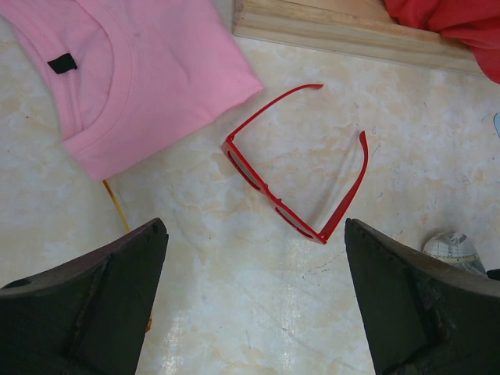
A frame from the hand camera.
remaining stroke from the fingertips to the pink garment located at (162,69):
19.5 centimetres
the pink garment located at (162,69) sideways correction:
left: 9.2 centimetres
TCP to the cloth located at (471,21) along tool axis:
25.7 centimetres
